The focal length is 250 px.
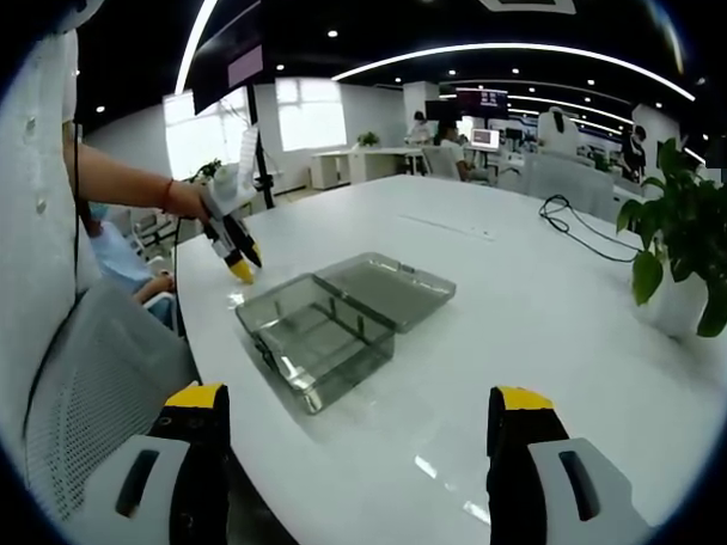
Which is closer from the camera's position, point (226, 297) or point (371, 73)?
point (226, 297)

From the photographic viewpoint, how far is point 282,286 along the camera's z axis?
320 millimetres

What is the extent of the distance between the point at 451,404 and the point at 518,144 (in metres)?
7.170

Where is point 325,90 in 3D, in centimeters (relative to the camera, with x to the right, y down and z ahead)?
(-85.3, -424.3, 471.9)

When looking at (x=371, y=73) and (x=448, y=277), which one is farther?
(x=371, y=73)

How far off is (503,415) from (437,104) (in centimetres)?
412.1

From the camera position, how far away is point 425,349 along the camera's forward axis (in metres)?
0.265

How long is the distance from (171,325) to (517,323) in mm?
1115

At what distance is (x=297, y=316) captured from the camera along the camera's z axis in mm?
332

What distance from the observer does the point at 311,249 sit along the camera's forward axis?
52.9cm

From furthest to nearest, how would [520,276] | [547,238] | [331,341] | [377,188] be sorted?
[377,188] > [547,238] > [520,276] > [331,341]

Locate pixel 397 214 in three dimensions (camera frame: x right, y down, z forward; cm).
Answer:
(9.5, -16.2, 68.9)

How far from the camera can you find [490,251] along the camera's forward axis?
0.455 meters

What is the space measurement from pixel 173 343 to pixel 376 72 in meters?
6.520

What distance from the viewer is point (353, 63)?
4094mm

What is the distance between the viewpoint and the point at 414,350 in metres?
0.265

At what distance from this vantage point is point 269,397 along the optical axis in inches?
8.64

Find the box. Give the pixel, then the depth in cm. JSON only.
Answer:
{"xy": [334, 320], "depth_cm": 31.8}
